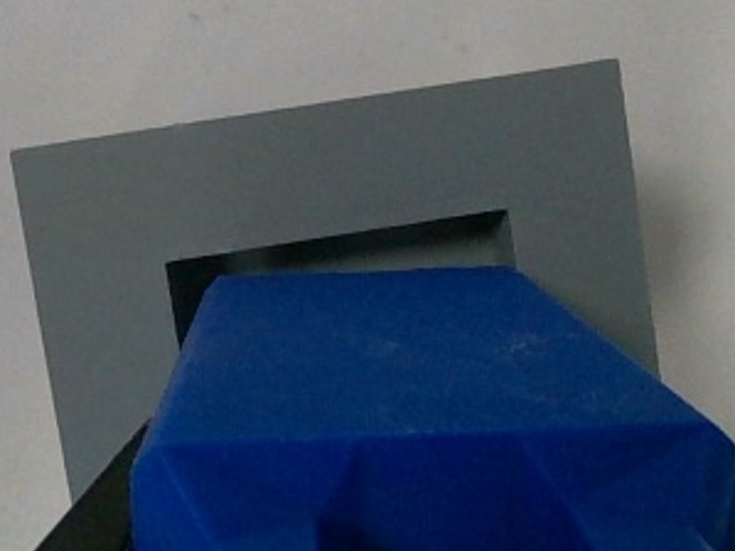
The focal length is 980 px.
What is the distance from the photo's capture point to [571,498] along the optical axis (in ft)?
0.240

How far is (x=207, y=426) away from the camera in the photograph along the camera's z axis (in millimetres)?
74

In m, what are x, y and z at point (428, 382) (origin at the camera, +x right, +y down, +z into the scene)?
(0.005, 0.009, 0.085)

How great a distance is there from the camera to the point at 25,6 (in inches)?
8.44

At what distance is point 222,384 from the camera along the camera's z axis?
84 millimetres

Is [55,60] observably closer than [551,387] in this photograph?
No

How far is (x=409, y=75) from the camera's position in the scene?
22.6 cm

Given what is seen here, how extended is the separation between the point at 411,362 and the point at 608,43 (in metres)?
0.162

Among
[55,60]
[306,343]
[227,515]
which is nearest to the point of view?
[227,515]

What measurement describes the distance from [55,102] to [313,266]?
0.102 meters

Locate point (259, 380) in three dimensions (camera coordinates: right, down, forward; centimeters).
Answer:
(-1.0, 0.9, 8.6)

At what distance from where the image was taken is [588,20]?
230 mm

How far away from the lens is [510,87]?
0.140 m

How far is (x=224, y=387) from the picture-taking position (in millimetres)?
84

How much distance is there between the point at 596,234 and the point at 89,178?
7.3cm

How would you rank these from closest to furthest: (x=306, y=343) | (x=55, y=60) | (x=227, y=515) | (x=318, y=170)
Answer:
(x=227, y=515) → (x=306, y=343) → (x=318, y=170) → (x=55, y=60)

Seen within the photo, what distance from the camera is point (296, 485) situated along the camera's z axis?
7.1 cm

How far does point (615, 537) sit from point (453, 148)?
7.8 cm

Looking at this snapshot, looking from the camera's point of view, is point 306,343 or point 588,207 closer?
point 306,343

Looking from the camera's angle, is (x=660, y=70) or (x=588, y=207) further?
(x=660, y=70)

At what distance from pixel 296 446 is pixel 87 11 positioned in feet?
0.565

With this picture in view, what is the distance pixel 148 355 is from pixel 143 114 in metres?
0.095

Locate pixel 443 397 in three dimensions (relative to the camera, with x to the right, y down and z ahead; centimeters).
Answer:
(0.6, 1.0, 8.1)
